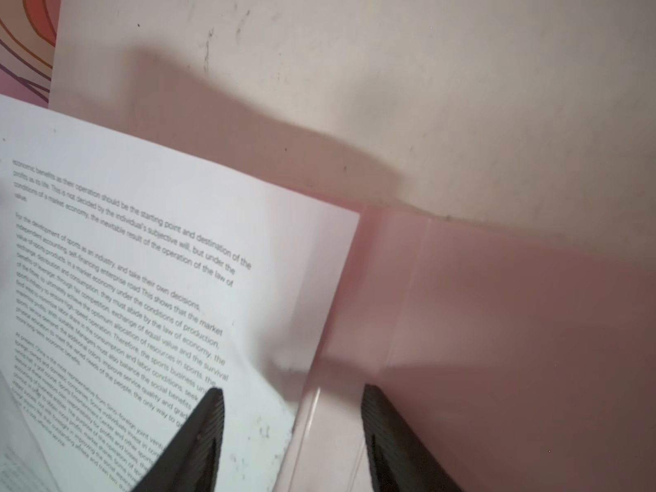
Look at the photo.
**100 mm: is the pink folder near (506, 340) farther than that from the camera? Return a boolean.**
false

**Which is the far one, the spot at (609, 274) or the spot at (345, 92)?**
Farther: the spot at (345, 92)

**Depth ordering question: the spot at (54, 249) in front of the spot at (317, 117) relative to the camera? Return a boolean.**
false

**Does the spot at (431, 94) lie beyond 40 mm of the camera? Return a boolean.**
true

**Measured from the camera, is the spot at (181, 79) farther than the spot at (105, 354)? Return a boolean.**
true

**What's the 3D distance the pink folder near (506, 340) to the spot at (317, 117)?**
About 93 mm, straight-line.

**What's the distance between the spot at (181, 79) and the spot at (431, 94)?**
About 144 mm apart.

